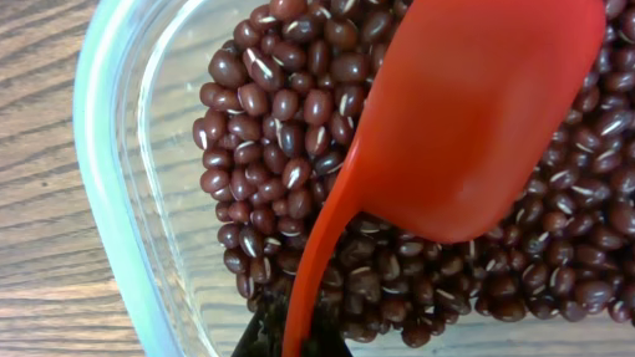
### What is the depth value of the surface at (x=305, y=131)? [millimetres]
It's about 98 mm away.

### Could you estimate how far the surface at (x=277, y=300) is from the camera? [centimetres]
Somewhere near 9.9 cm.

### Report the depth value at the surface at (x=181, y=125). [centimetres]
It's 14.4 cm away.

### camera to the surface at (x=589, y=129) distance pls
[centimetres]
About 9.6 cm from the camera.

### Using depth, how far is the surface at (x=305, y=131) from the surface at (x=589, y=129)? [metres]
Somewhere around 0.066 m.

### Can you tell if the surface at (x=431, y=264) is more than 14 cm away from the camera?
No.

